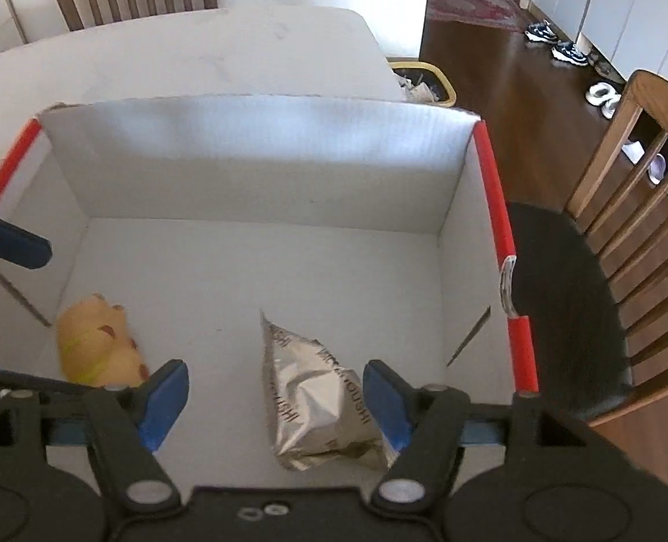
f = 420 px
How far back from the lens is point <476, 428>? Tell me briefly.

From the viewpoint of this photo, point <476, 428> is 0.086 m away.

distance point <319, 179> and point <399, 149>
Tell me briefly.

The distance of point <319, 179> from point <399, 149> is about 0.054 m.

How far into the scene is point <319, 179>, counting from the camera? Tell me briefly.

The z-distance from the camera to point <319, 179> is 0.261 m.

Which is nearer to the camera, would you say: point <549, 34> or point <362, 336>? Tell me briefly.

Looking at point <549, 34> and point <362, 336>, what sits nearer the lens is point <362, 336>.

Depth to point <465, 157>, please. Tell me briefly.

The z-distance from the camera to point <465, 157> is 0.233 m.

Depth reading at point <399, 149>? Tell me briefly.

In this image, the depth of point <399, 149> is roughly 0.237 m.

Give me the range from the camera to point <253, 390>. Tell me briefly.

In this image, the depth of point <253, 390> is roughly 0.236 m.

